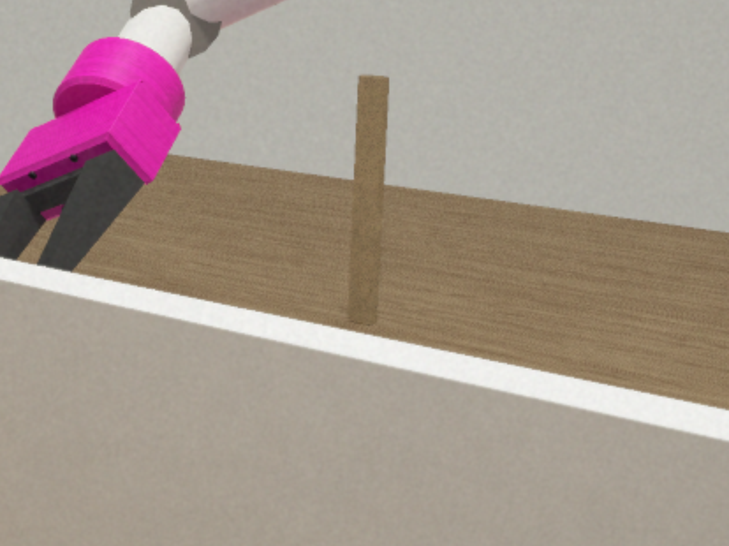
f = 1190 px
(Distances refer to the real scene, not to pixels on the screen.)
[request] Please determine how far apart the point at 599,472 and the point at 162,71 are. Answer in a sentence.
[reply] The segment joining the point at 599,472 and the point at 162,71 has a length of 431 mm.
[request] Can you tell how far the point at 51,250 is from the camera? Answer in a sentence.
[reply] The distance from the camera to the point at 51,250 is 564 mm.
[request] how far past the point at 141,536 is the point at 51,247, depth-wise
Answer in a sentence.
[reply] The point at 51,247 is farther from the camera than the point at 141,536 by 186 mm.
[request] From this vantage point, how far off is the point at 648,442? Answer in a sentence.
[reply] Measured from the camera, the point at 648,442 is 295 mm away.
